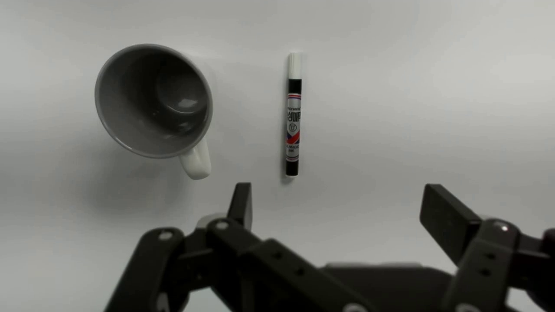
Estimate how far from the lens pixel (379, 121) is. (Unit: inches) Leave out the unit.
Answer:
15.4
Could you check which is nearer to the camera, pixel (182, 76) or pixel (407, 133)?
Answer:
pixel (182, 76)
From where this photo was taken, how far away is pixel (103, 221) in inches? Leave out the unit.
Answer:
15.6
How far does pixel (124, 237) lie from the point of view of this shot in inches? Leave out the unit.
Answer:
16.0
How much distance separates the camera from pixel (270, 117) in inches? Leave out the unit.
Answer:
14.8
How far off is pixel (2, 197) from whoever took this picture in inches? Leave out the unit.
Answer:
14.8
distance pixel (182, 76) and pixel (124, 237)
(Unit: inches) Leave out the unit.
Answer:
8.7
